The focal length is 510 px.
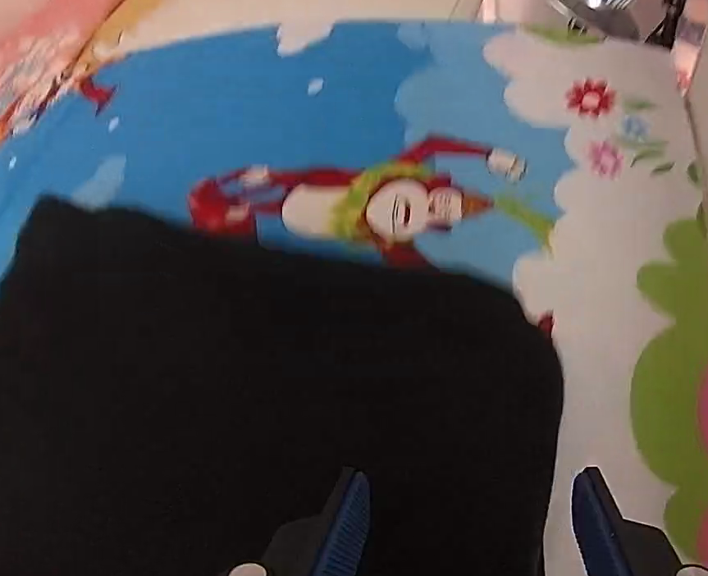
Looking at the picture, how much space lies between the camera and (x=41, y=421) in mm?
201

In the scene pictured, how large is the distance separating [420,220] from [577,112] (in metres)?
0.14

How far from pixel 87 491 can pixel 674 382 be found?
270mm

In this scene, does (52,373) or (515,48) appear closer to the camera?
(52,373)

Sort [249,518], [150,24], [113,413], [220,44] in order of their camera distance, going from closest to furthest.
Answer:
[249,518] → [113,413] → [220,44] → [150,24]

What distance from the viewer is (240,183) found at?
33.1cm

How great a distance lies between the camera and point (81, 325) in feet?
0.73

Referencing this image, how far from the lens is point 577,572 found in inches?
6.64

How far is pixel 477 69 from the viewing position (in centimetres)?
34.9

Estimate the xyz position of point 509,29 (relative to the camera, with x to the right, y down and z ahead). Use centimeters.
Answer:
(11.7, -22.3, 37.4)

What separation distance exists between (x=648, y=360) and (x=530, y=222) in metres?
0.10

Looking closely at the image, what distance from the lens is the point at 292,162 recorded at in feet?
1.09

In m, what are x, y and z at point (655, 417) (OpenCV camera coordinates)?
(0.134, 0.057, 0.193)

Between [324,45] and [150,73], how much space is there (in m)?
0.20

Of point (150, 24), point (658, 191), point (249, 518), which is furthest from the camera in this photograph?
point (150, 24)

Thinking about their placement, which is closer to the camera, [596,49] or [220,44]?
[596,49]

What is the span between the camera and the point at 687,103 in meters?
0.30

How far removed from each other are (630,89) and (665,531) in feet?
0.99

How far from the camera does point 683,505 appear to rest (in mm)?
169

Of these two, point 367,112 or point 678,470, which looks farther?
point 367,112

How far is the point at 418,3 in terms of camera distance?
491 mm

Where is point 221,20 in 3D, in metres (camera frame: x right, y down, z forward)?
(-0.191, -0.351, 0.586)

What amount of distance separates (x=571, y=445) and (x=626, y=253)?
0.11m
